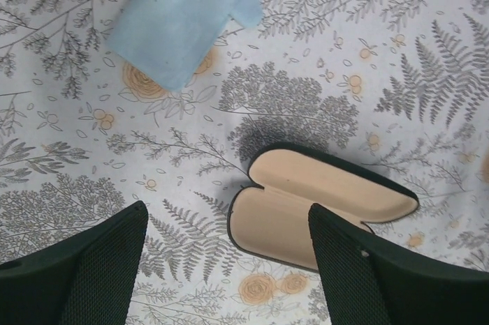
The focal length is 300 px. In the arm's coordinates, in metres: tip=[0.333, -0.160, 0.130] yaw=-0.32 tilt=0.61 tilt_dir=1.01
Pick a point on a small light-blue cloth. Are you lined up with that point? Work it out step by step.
Small light-blue cloth: at (167, 31)
Spot straight below the gripper: (207, 152)
Offset right in the picture ≈ -0.030 m
Offset up in the picture ≈ 0.099 m
Picture right, in the arm's axes = (cos(yaw), sin(yaw)) = (cos(-0.32), sin(-0.32)) = (0.949, -0.315)
Picture up, in the arm's axes = (-sin(yaw), cos(yaw)) = (0.315, 0.949)
Move = offset right × picture right + offset up × picture up = -0.030 × (0.949, -0.315) + 0.099 × (0.315, 0.949) = (0.003, 0.103) m
Goal = tip + move = (0.333, -0.160) + (0.003, 0.103) = (0.336, -0.057) m
Length of the move = √(0.003² + 0.103²) = 0.103 m
Lined up (within 0.02 m)? 0.103 ≥ 0.02, so no
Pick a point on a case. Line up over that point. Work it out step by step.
Case: at (300, 177)
Spot straight below the gripper: (207, 152)
Offset right in the picture ≈ 0.079 m
Offset up in the picture ≈ -0.019 m
Picture right, in the arm's axes = (cos(yaw), sin(yaw)) = (cos(-0.32), sin(-0.32)) = (0.949, -0.315)
Picture up, in the arm's axes = (-sin(yaw), cos(yaw)) = (0.315, 0.949)
Move = offset right × picture right + offset up × picture up = 0.079 × (0.949, -0.315) + (-0.019) × (0.315, 0.949) = (0.069, -0.043) m
Goal = tip + move = (0.333, -0.160) + (0.069, -0.043) = (0.402, -0.203) m
Length of the move = √(0.069² + (-0.043)²) = 0.081 m
Lined up already (within 0.02 m)? 0.081 ≥ 0.02, so no
